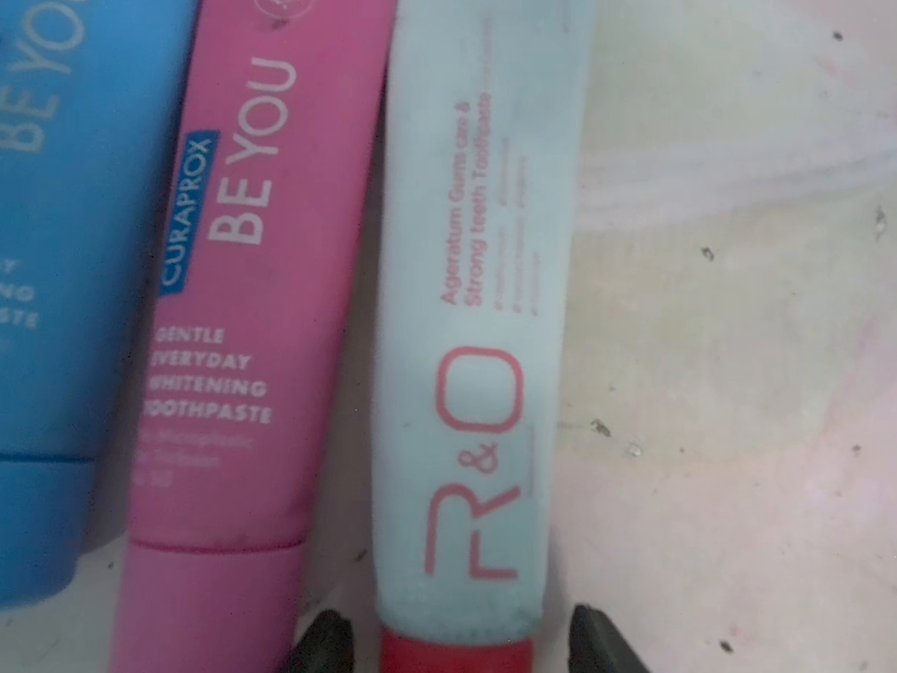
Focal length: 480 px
What's the vertical misalignment between the gripper heading and the tube at pixel 26,273, seen in the wrist cam? (in mm) -> In end-effector coordinates, the vertical delta from the gripper's pointing axis to the tube at pixel 26,273 is 60 millimetres up.
How far to go forward till I'm level with the tube at pixel 26,273? (in mm) -> Measured along the approach axis, the fingertips are short of the tube at pixel 26,273 by 18 millimetres.
how far sideways is the tube at pixel 26,273 from the tool tip
(in mm) -> The left/right displacement of the tube at pixel 26,273 relative to the tool tip is 75 millimetres left.
